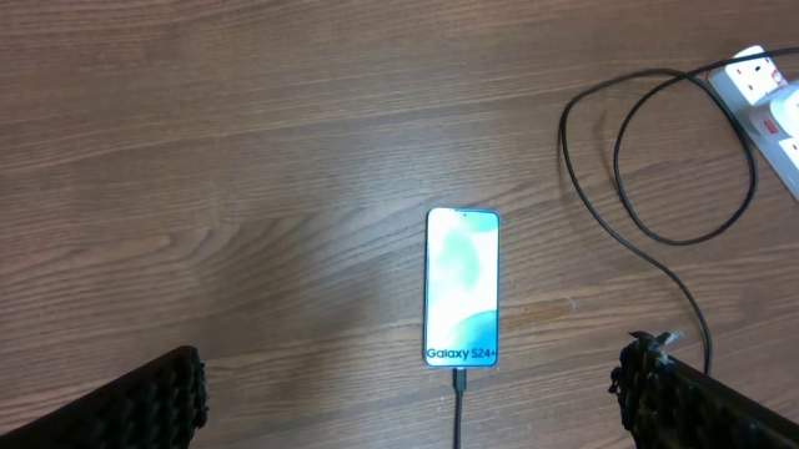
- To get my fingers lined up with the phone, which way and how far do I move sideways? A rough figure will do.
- right by 6 centimeters
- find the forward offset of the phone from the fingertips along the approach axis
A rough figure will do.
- 27 centimeters
